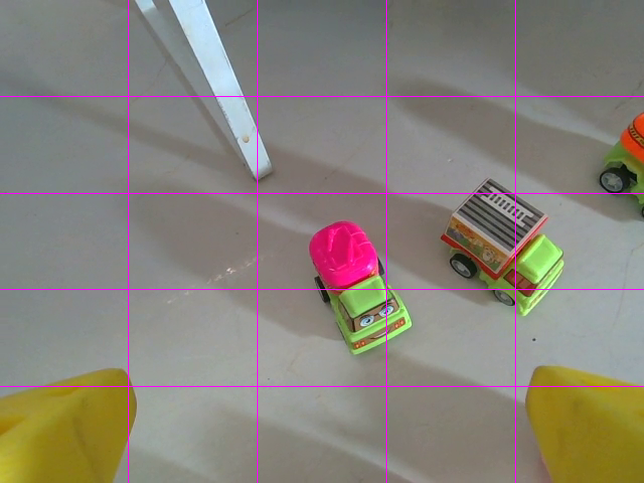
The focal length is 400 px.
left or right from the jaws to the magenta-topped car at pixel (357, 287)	right
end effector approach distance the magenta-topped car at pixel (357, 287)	7 centimeters
